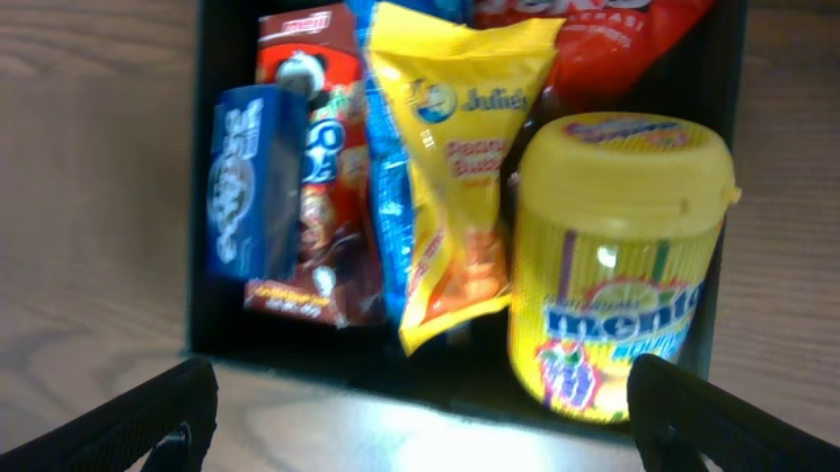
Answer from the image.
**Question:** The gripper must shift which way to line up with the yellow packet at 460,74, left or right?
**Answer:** right

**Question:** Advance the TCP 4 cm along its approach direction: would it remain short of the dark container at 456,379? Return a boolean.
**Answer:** True

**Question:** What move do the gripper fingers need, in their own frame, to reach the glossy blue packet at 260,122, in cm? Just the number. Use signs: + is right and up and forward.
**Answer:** (-6.1, 4.2, 9.5)

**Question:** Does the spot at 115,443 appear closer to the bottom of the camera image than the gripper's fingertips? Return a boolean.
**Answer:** True

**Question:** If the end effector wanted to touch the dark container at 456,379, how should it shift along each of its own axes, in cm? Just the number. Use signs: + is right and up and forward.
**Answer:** (1.5, -4.9, 5.5)

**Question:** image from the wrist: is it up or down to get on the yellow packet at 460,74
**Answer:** up

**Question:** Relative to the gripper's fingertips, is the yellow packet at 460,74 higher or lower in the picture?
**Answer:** Higher

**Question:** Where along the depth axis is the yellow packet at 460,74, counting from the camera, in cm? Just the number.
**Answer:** 14.7

